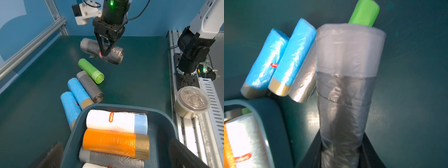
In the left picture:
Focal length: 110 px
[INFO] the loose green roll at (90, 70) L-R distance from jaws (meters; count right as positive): -0.094
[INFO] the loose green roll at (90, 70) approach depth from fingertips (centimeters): 34.2
